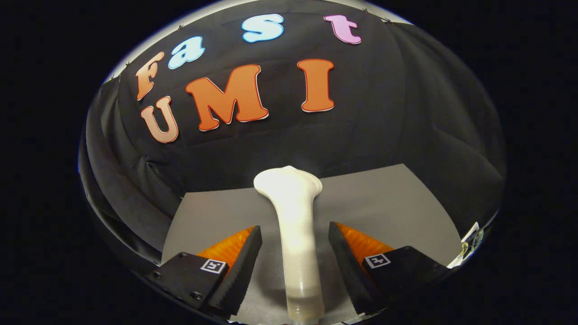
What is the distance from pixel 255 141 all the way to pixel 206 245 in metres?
0.693

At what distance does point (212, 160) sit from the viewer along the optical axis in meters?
0.810

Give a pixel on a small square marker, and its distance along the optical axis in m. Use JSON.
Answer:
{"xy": [212, 266], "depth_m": 0.062}

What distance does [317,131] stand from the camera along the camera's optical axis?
2.718 feet

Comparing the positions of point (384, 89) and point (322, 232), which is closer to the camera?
point (322, 232)

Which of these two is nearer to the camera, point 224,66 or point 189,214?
point 189,214

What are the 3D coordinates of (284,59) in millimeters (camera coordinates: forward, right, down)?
(523, -41, -603)

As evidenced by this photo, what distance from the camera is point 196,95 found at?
54.3 cm

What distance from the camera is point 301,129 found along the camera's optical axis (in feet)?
2.655

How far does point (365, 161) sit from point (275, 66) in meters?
0.921

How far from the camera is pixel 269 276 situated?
15.5 cm

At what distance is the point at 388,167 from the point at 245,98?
0.691 m

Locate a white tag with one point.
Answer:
(469, 241)

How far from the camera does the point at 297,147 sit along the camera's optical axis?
0.884 m

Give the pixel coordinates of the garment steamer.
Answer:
(295,235)

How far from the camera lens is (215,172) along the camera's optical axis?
0.866m

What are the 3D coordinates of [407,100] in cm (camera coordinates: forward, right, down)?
(65.2, 75.8, -51.7)

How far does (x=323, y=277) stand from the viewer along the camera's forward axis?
0.149 meters

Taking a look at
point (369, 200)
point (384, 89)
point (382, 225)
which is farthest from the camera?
point (384, 89)

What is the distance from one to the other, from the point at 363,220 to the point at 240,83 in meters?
0.766
